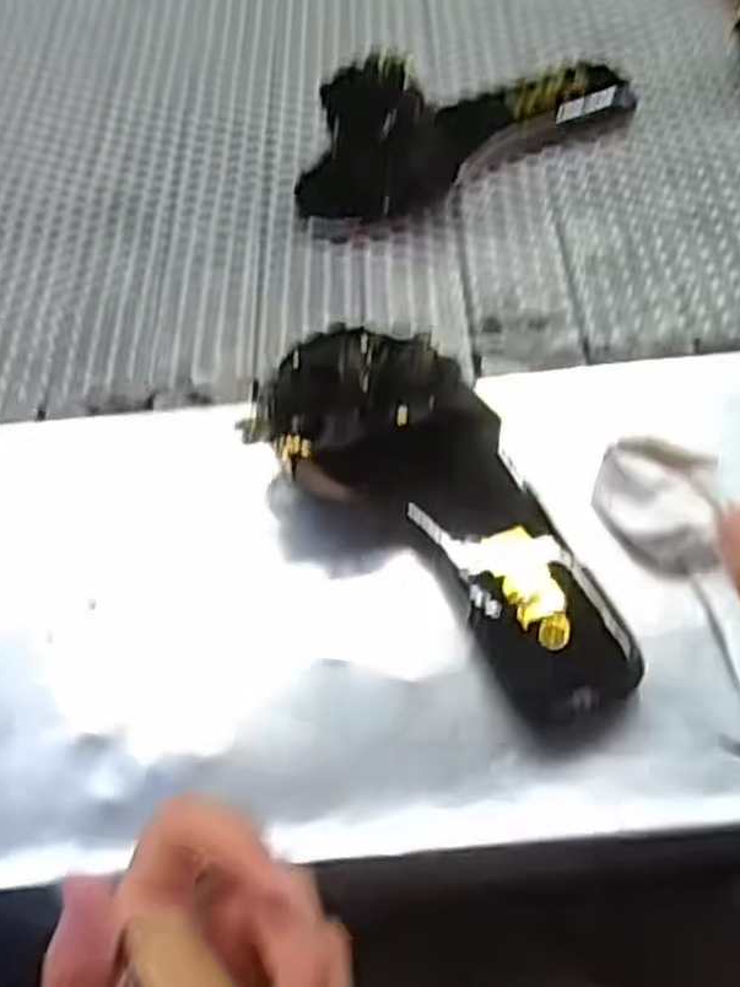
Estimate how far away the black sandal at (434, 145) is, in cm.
65.5
